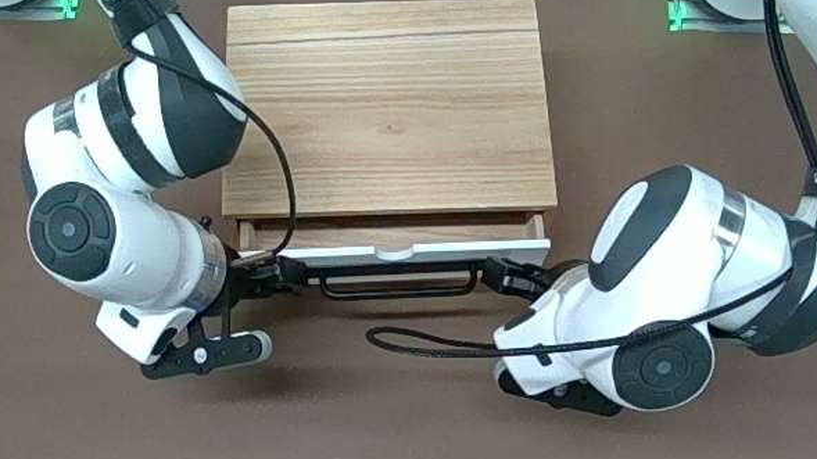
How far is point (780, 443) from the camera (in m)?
1.070
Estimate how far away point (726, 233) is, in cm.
63.1
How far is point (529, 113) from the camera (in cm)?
97.0
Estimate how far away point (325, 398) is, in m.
1.093
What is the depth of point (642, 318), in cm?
61.6
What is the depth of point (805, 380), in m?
1.095
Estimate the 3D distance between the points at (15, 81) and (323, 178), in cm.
55.4
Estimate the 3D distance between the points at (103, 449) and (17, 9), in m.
0.652
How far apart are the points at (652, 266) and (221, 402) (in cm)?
60.4
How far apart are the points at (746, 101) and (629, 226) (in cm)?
69.4
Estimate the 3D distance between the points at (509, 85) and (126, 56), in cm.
56.5
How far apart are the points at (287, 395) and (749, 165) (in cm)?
67.4
